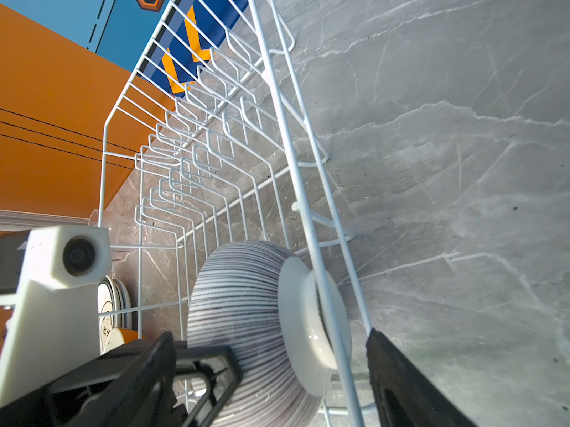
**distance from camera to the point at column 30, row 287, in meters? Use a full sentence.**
The point at column 30, row 287 lies at roughly 0.113 m from the camera.

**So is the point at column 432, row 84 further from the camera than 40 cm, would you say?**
no

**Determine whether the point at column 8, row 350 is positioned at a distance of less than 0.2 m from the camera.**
yes

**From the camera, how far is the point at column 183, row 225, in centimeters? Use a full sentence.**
In this image, the depth of the point at column 183, row 225 is roughly 39.8 cm.

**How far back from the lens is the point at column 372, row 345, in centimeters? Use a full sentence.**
The point at column 372, row 345 has a depth from the camera of 9.2 cm.

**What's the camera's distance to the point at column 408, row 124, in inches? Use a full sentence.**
In this image, the depth of the point at column 408, row 124 is roughly 7.7 in.

